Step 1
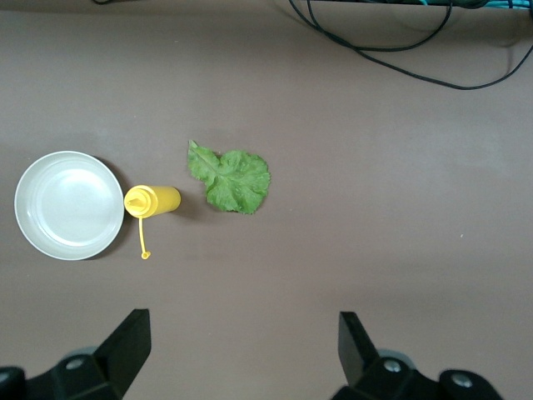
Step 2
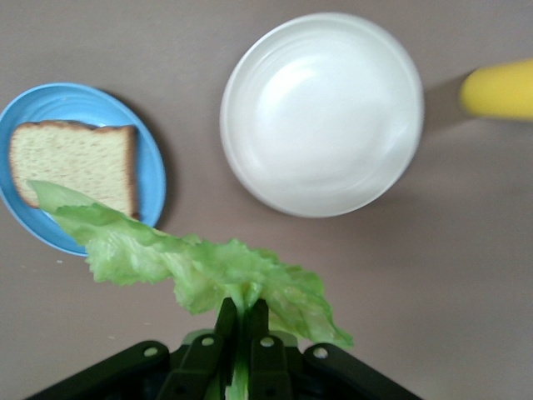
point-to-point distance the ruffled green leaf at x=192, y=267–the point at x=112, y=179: 262 millimetres
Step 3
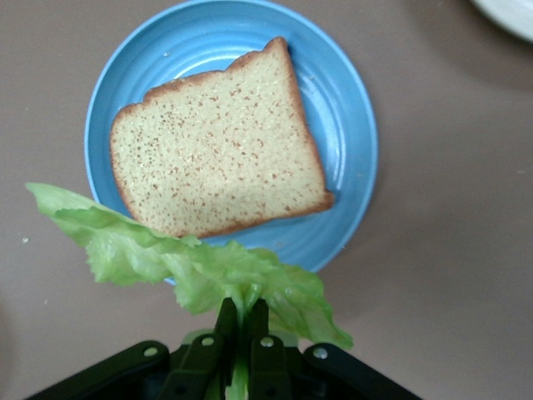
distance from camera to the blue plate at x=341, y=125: 216 millimetres
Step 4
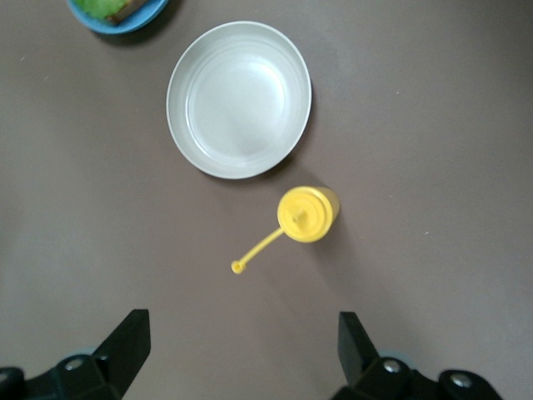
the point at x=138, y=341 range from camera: 137 millimetres
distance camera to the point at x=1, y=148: 554 millimetres
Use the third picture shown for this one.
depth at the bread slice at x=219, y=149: 217 millimetres
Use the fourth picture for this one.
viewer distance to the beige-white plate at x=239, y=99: 428 millimetres
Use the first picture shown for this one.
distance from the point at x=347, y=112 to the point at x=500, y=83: 290 millimetres
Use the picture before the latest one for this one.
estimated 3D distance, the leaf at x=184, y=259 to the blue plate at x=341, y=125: 136 millimetres
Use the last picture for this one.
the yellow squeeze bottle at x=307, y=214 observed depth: 263 millimetres
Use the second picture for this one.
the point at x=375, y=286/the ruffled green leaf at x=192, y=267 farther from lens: the point at x=375, y=286
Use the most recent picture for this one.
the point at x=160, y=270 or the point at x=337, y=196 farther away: the point at x=160, y=270
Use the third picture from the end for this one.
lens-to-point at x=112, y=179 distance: 359 millimetres
